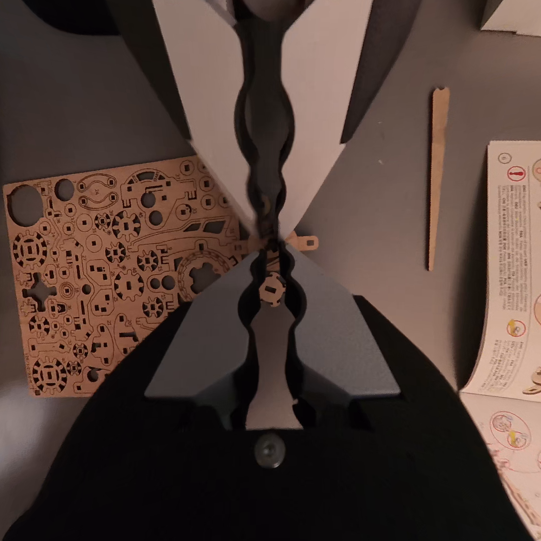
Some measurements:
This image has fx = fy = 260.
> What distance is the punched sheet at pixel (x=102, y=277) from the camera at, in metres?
0.189 m
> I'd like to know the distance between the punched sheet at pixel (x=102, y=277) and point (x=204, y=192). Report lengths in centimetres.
9.8 cm
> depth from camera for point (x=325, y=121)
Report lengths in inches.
3.7 in
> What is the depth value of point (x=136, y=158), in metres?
0.181 m
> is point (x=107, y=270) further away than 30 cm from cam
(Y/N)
N
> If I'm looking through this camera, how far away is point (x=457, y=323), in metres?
0.154 m
